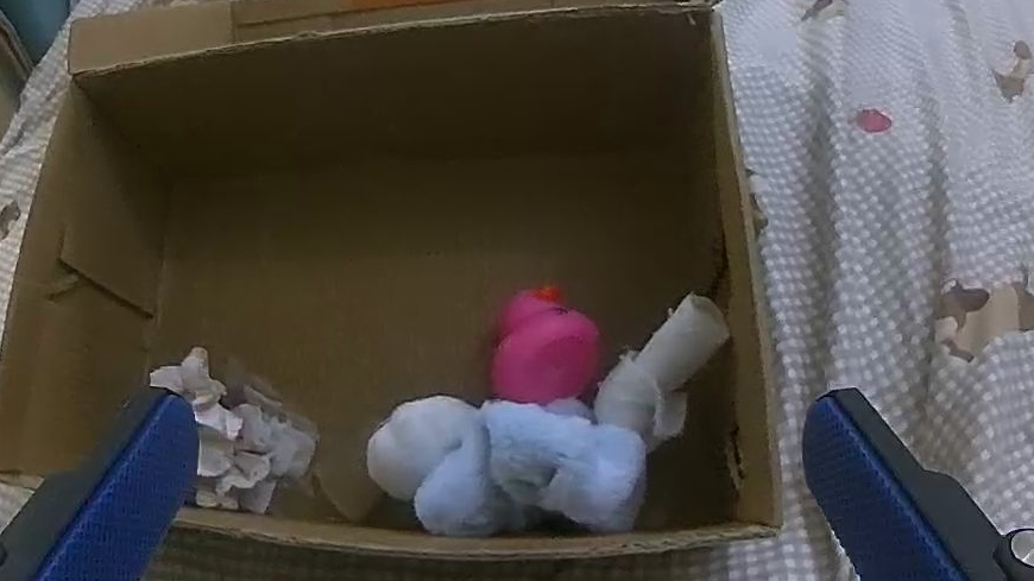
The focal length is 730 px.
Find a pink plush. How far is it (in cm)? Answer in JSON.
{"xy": [544, 346], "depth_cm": 27.3}
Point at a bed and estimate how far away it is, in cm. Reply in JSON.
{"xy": [988, 138], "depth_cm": 35.7}
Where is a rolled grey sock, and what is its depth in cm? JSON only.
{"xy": [661, 358], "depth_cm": 24.4}
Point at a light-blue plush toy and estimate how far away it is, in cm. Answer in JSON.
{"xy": [512, 465], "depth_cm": 21.5}
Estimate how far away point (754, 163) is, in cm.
38.2
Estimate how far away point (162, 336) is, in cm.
33.8
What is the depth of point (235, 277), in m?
0.347
